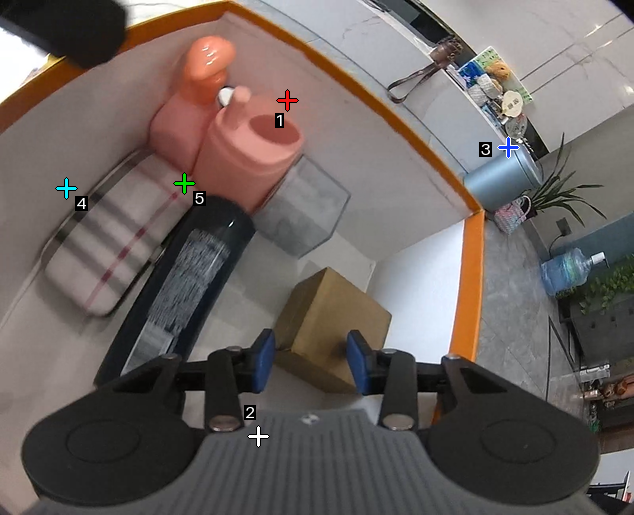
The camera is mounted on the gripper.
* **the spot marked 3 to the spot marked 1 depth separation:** 41 in.
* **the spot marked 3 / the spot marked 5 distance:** 63 in.
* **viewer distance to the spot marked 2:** 2 in.
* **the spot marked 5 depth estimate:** 7 in.
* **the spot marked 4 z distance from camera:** 5 in.
